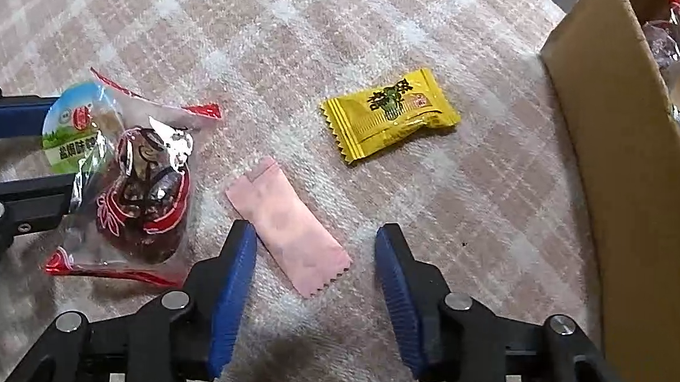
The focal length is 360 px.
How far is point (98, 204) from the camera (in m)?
0.10
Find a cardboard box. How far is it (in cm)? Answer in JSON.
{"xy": [603, 69], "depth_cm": 10.1}
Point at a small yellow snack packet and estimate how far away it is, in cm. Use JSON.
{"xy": [370, 119], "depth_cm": 13.3}
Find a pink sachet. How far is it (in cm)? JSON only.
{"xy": [304, 250], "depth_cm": 12.1}
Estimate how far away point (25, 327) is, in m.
0.11
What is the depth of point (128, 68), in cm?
15.3
